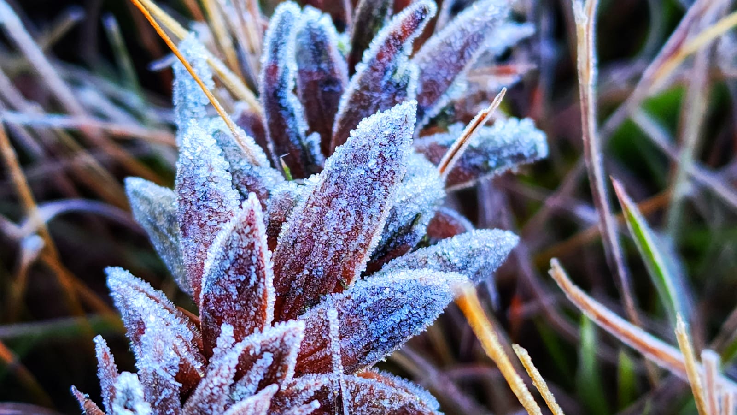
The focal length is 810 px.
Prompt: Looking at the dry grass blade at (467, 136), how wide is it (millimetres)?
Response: 1mm

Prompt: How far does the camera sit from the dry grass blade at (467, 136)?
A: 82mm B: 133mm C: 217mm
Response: A

